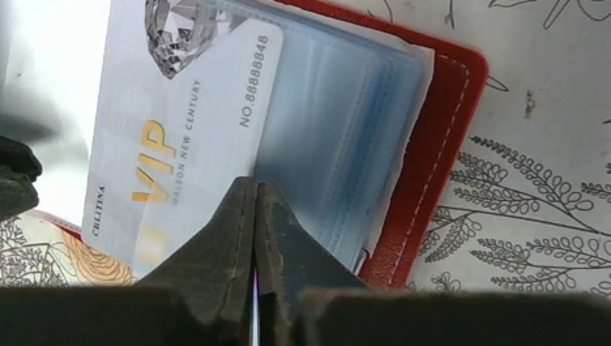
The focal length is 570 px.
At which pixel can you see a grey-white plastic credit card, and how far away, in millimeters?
(184, 118), 155 millimeters

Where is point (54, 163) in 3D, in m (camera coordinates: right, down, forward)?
(-0.083, -0.003, 0.179)

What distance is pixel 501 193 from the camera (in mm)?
138

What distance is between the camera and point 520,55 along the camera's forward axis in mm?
128

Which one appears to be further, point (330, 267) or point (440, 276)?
point (440, 276)

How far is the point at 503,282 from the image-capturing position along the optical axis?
143mm

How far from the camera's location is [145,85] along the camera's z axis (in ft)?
0.51

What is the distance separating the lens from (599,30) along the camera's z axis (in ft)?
0.40

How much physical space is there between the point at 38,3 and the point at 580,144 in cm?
14.8

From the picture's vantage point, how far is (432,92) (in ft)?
0.45

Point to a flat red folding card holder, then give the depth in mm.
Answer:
(452, 131), 138 mm

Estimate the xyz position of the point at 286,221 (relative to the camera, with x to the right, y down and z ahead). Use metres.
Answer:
(-0.004, 0.009, 0.111)

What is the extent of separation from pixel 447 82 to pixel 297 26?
3.8cm

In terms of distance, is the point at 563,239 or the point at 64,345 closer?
the point at 64,345

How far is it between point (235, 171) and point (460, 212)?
5.9cm

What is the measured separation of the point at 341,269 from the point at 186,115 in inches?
3.31

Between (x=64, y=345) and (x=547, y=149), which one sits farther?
(x=547, y=149)

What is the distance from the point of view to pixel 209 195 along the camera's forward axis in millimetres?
160

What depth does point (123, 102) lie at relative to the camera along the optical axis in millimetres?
161
